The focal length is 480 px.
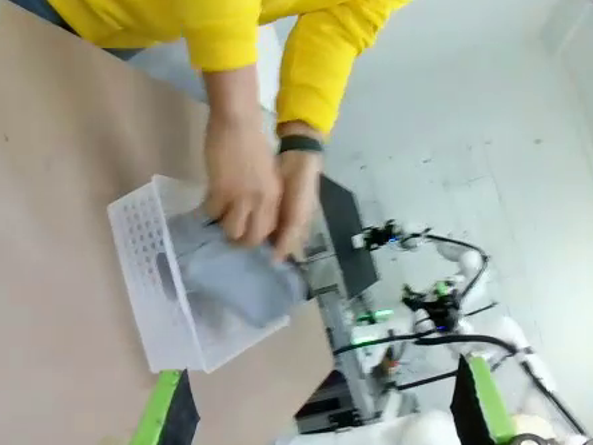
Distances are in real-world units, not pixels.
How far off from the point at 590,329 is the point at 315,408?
222.9 cm

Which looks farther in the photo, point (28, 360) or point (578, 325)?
point (578, 325)

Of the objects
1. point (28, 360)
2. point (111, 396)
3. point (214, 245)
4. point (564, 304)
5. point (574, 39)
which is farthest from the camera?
point (564, 304)

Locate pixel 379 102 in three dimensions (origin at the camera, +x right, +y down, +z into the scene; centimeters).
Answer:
(64.7, -92.9, 363.0)

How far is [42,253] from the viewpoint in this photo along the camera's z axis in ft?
1.31

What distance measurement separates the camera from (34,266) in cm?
38.5

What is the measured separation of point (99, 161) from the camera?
0.52 metres

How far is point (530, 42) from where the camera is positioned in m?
3.24

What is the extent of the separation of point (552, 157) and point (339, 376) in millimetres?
2312

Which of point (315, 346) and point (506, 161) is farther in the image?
point (506, 161)

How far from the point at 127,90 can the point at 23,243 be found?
1.048 feet

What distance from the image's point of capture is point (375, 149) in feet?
11.96

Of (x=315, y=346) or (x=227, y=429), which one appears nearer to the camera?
(x=227, y=429)

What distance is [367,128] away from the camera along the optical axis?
3.66 m

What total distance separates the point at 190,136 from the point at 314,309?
55.8cm

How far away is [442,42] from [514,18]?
1.846ft

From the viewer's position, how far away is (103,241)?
49.2cm

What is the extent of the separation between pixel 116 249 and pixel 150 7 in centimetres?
33.3

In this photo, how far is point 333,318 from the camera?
201.3 centimetres

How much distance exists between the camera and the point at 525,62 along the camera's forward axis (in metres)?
3.26

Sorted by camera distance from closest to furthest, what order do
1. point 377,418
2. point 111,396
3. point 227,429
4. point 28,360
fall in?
1. point 28,360
2. point 111,396
3. point 227,429
4. point 377,418

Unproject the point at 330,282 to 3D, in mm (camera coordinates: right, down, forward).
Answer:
(150, 263, 2106)

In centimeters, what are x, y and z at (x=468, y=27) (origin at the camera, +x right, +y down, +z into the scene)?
(119.1, -134.8, 302.4)
